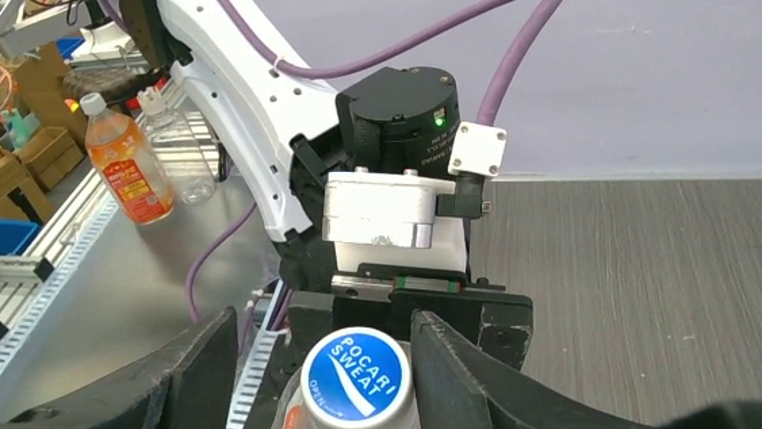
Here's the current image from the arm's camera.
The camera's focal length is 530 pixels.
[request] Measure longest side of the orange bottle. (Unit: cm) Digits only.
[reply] 20.3
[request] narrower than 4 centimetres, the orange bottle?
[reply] no
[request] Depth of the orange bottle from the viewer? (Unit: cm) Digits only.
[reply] 74.1
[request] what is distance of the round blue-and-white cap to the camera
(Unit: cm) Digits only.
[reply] 13.5
